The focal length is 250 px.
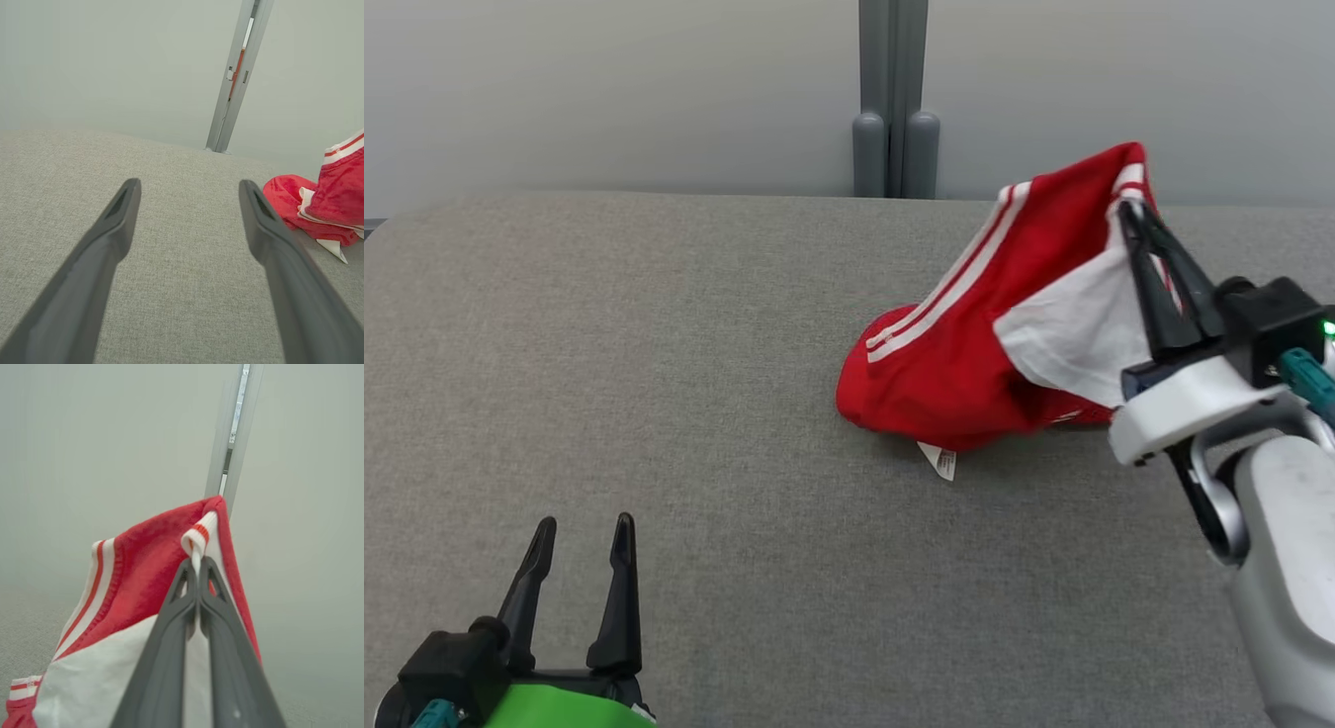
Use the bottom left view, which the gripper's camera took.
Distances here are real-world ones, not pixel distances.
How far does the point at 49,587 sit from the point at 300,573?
83.5cm

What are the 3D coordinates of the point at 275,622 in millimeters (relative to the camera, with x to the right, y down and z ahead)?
(254, 207, 670)

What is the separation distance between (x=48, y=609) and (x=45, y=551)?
1.538ft

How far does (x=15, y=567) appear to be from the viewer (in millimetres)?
952

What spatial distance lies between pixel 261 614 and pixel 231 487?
35.1cm

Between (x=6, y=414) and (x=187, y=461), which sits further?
(x=6, y=414)

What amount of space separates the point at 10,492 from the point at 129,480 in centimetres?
48.5

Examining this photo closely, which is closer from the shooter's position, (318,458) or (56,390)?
(318,458)

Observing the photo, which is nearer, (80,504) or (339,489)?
(339,489)

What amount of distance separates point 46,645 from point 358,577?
2.190 feet

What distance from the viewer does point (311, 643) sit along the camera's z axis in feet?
2.13

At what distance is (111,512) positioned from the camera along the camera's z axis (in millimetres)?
767

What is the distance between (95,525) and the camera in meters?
0.80

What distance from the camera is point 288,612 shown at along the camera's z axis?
652 mm

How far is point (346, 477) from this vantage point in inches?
21.60

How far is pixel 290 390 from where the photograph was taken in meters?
0.55

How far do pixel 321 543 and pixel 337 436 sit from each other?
0.24 metres

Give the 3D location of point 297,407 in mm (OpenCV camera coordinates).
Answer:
(263, -315, 551)

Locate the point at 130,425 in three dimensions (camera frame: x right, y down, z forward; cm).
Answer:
(-14.1, -33.1, 68.7)

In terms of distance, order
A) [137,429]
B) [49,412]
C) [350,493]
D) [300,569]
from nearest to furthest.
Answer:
[350,493], [300,569], [137,429], [49,412]

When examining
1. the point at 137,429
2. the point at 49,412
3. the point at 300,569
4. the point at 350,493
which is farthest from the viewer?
the point at 49,412

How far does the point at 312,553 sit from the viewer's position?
1.980 ft

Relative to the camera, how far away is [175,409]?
2.093 ft
